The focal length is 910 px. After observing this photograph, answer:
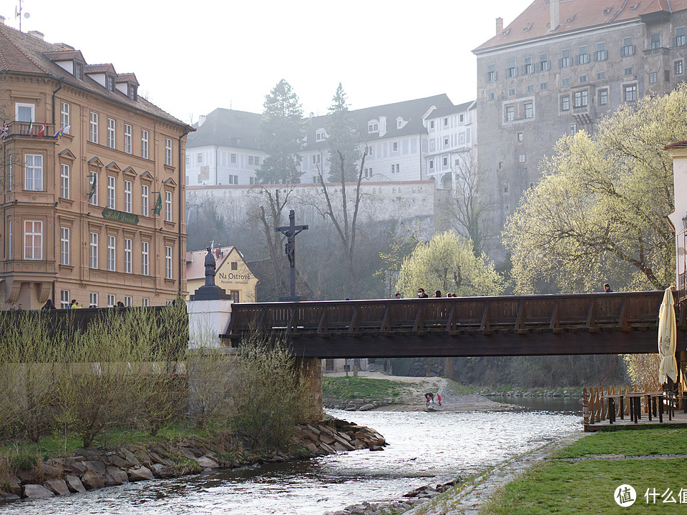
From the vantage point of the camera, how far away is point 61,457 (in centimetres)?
2449

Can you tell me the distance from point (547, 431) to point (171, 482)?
63.4 ft

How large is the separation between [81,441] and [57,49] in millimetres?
29696

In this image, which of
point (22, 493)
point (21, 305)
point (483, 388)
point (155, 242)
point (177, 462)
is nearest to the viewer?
point (22, 493)

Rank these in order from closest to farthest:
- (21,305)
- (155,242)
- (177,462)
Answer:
(177,462)
(21,305)
(155,242)

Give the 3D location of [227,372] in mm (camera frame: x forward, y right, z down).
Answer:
(30072, -3819, 3796)

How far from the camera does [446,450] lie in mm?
33071

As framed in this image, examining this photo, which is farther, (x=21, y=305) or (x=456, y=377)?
(x=456, y=377)

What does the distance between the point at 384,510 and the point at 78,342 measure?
1397cm

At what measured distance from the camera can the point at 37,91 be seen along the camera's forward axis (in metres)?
43.2

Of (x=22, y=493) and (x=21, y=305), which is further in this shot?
(x=21, y=305)

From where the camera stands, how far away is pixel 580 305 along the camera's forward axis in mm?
28563

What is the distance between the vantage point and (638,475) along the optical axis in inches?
578

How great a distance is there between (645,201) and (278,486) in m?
26.6

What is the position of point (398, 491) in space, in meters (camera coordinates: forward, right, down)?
(22.29, 1.34, 5.73)

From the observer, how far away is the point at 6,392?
81.6ft

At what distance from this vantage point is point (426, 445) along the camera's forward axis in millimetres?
35043

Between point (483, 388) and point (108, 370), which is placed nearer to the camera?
point (108, 370)

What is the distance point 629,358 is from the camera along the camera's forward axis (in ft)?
151

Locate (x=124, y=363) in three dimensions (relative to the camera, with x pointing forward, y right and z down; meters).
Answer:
(27.01, -6.51, 3.13)

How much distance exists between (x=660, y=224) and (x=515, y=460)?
86.7ft

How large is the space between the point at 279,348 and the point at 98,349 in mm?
6030

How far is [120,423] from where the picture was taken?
1103 inches
